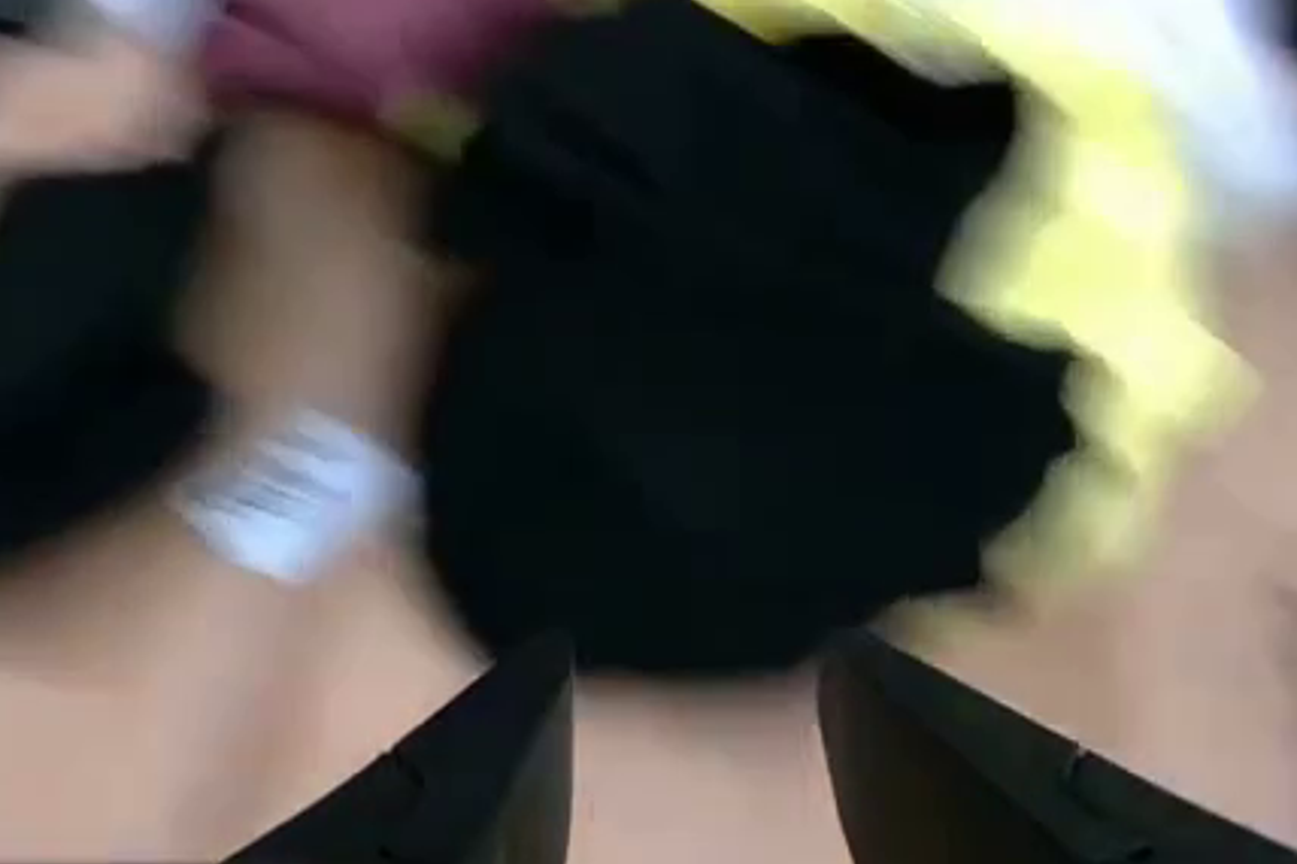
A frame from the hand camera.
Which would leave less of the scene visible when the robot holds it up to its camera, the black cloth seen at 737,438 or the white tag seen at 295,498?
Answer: The black cloth
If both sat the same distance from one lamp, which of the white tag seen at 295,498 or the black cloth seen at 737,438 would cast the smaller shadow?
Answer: The white tag
